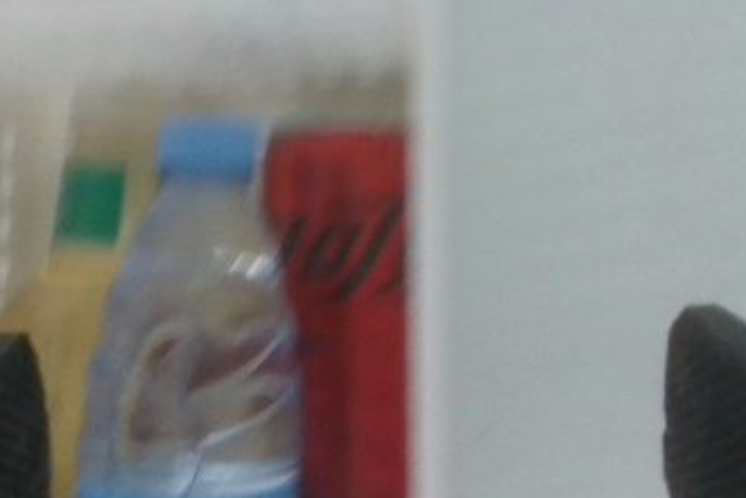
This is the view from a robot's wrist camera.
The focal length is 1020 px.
Seen from the camera, the yellow tea bottle near (77, 261) lies at a depth of 347 millimetres.
The lateral move that lines the hand up with the yellow tea bottle near (77, 261) is 89 millimetres left.
Moving straight along its axis, the tool tip reaches the level of the red can near (349, 297) after 164 millimetres.
